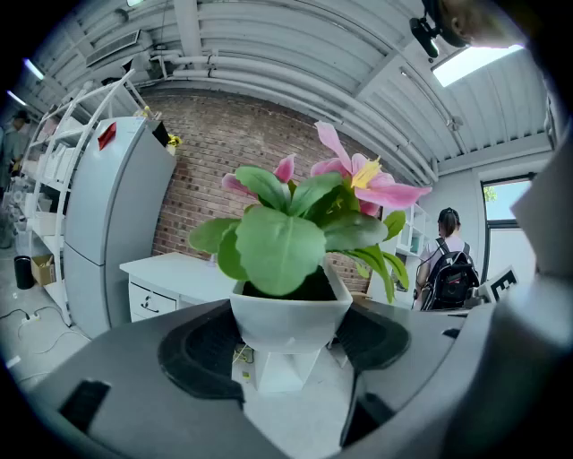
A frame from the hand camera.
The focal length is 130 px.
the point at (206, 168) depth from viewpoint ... 1062 mm.
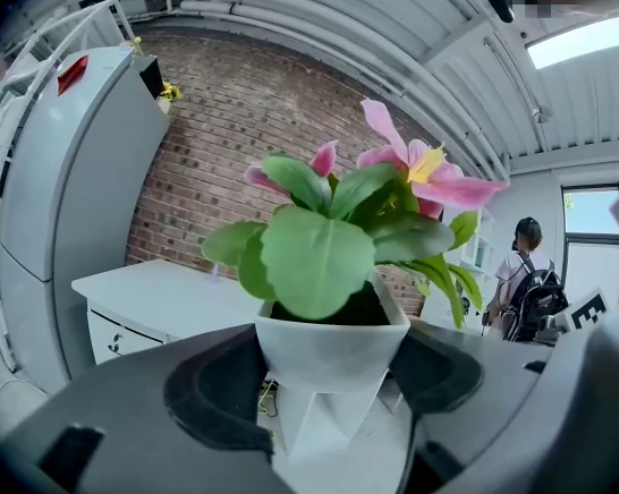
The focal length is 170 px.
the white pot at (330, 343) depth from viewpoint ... 60 mm.
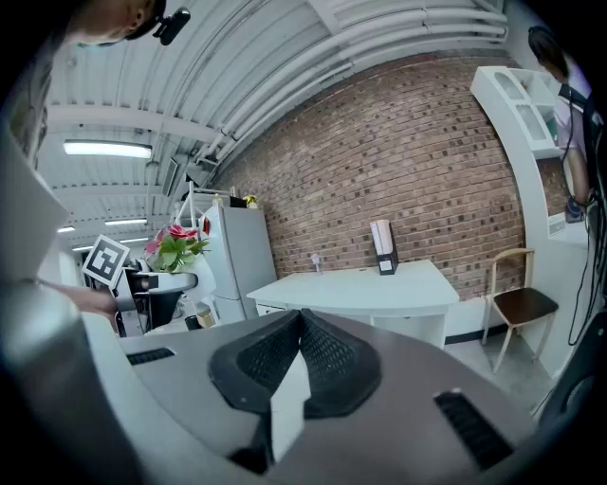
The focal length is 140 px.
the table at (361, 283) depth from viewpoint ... 781 mm.
